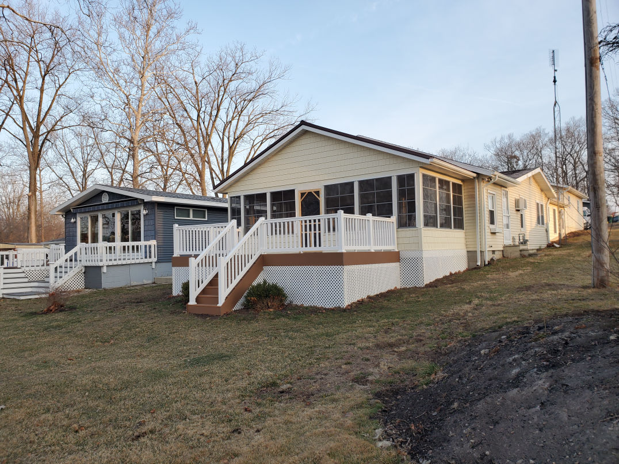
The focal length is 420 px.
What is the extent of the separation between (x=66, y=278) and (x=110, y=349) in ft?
32.4

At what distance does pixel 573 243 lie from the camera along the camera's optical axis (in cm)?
2120

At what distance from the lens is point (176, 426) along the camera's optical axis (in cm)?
378

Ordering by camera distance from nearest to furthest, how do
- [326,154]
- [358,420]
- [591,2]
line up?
[358,420]
[591,2]
[326,154]

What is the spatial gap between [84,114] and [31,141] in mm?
3703

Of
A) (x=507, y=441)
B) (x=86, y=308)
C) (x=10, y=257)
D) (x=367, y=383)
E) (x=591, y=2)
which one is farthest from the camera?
(x=10, y=257)

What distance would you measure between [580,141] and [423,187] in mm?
34976

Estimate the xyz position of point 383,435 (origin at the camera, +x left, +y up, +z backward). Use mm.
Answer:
(-594, -1636, -3398)

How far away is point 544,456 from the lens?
2.54 meters

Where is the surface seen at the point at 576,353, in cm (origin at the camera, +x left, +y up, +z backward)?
(-226, -103, -359)

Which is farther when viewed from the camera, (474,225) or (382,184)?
(474,225)

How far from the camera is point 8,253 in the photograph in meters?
16.3

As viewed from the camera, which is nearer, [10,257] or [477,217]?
[477,217]

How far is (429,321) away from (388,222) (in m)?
4.45

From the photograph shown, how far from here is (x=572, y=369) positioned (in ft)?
10.9

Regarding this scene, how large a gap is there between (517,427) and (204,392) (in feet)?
10.3

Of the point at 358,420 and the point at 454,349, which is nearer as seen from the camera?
the point at 358,420

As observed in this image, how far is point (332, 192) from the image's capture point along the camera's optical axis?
42.6 feet

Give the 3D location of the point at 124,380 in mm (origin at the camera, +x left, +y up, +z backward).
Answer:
(2236, -1801, -5113)

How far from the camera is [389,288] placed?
36.1 feet

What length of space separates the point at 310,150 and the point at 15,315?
9.12 m

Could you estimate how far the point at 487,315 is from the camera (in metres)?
6.96

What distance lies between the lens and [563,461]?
2.44m
